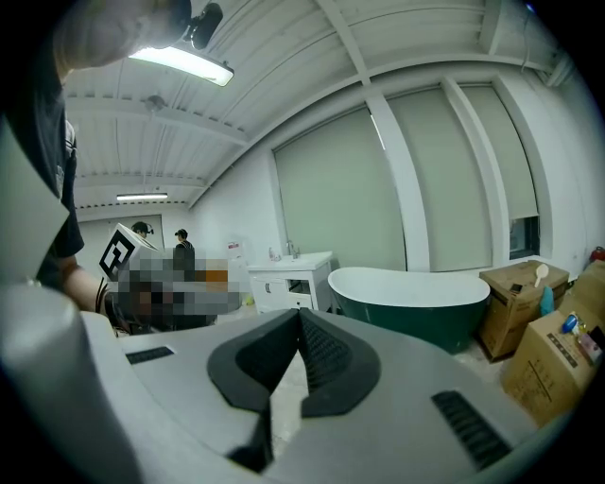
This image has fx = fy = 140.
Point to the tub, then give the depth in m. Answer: <410, 295>, 1.10 m
